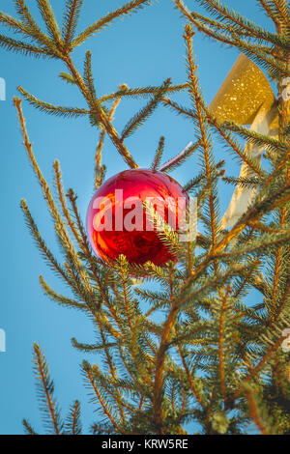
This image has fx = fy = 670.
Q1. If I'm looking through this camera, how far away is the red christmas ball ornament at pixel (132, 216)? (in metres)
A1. Depth: 0.605 m.

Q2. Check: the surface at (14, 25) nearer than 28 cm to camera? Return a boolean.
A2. false

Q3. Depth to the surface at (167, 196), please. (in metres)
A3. It's 0.623 m away.

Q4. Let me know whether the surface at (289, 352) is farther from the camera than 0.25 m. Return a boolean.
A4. true

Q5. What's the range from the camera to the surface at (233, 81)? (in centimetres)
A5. The camera is 87.4 cm from the surface at (233, 81).

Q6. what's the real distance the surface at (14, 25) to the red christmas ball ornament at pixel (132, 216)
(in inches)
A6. Straight line: 9.4 in.

